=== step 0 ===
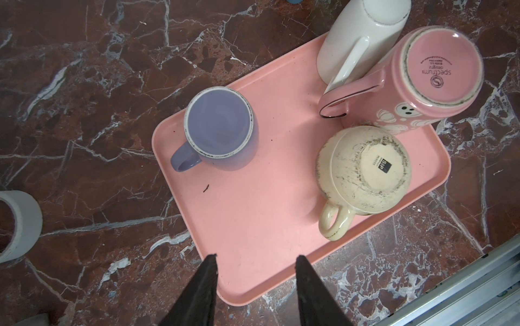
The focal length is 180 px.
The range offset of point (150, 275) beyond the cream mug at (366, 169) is 7.5 cm.
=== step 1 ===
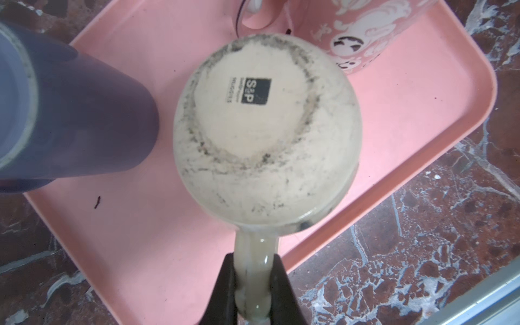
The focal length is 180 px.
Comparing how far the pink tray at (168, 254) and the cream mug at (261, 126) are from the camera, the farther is the pink tray.
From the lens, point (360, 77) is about 15.9 cm away.
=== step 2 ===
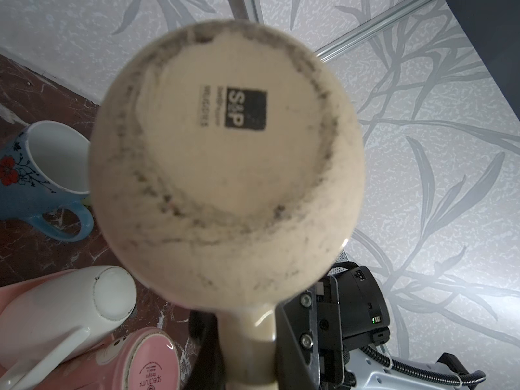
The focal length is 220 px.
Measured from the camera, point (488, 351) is 58.4 cm away.
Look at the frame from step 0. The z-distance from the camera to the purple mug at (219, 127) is 19.3 cm.
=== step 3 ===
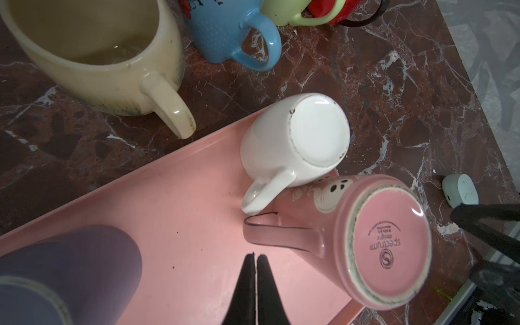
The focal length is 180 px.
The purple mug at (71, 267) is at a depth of 10.8 cm.
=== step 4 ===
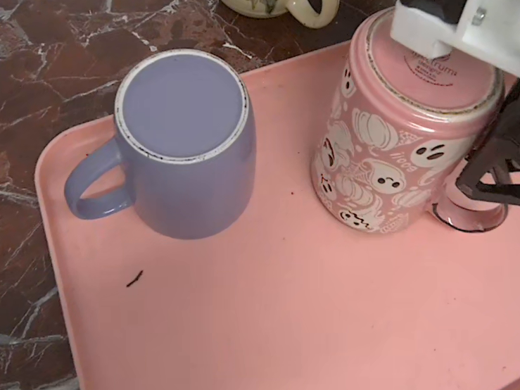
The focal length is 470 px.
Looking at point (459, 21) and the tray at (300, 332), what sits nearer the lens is point (459, 21).
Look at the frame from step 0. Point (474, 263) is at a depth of 26.6 cm.
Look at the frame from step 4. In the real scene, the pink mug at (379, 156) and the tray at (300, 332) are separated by 11.5 cm, point to point.
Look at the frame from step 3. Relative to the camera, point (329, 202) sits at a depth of 13.1 cm.
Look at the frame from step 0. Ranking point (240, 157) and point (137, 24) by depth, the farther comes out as point (137, 24).
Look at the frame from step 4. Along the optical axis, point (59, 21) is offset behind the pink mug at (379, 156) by 13.1 cm.
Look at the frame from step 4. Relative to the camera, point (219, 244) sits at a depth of 32.4 cm.
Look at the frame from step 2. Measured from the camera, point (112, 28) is 39.2 cm away.
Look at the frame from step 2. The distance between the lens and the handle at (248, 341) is 6.8 cm.
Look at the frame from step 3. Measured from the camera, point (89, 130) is 18.2 cm away.
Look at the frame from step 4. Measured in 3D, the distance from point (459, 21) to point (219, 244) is 19.7 cm.
